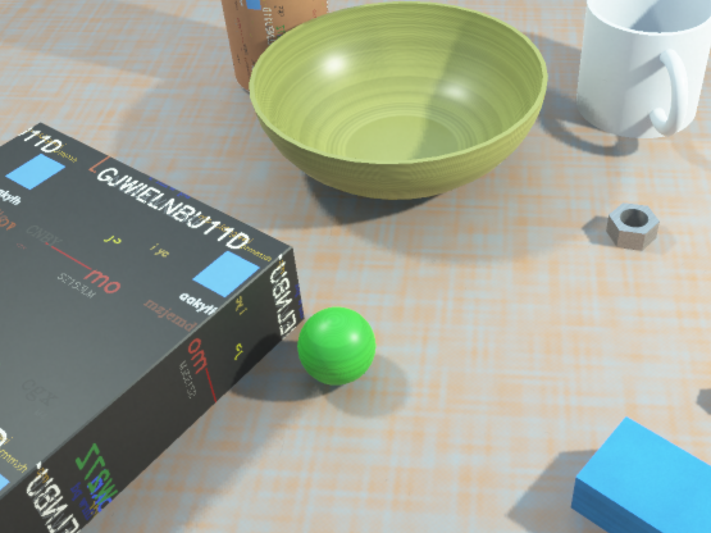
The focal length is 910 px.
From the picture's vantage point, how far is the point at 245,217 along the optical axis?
57.6 cm

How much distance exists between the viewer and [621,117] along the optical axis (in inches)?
23.58

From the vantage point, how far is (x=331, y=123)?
2.061 feet

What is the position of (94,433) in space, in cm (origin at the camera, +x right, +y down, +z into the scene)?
(-11.4, 7.3, 40.4)

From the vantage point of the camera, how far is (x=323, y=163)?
519 millimetres

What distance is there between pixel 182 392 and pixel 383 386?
0.10 meters

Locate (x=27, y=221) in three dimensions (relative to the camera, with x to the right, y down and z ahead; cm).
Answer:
(-17.6, -2.4, 49.9)

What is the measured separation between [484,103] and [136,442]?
0.33 m

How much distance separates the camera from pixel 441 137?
0.61 metres

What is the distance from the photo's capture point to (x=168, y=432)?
44.7cm

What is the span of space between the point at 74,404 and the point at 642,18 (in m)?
0.46

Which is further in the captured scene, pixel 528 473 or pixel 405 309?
pixel 405 309

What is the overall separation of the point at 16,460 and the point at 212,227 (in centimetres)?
15.5

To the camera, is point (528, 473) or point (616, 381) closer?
point (528, 473)

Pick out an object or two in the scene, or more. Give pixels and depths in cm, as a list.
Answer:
- ball (336,346): 44.6 cm

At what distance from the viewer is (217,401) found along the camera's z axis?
1.546 feet

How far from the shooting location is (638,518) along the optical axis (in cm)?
37.7
